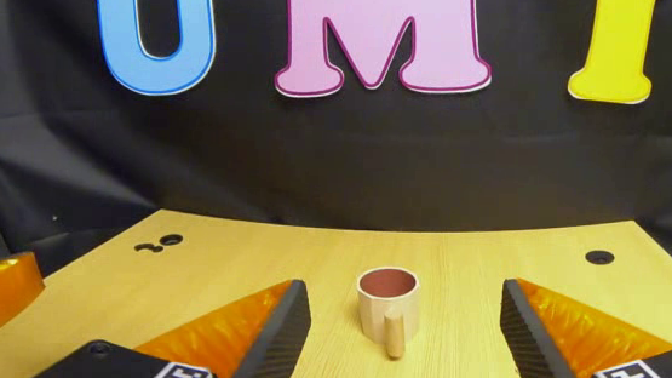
Input: Would you say point (135, 30) or point (148, 204) is farther from the camera?
A: point (148, 204)
B: point (135, 30)
Output: A
Input: whats closer to the camera point (599, 235) or point (560, 280)
A: point (560, 280)
B: point (599, 235)
Output: A
Input: Distance of point (421, 269) from the lens?
A: 24.8 inches
B: 11.7 inches
C: 36.1 inches
D: 17.1 inches
Output: A
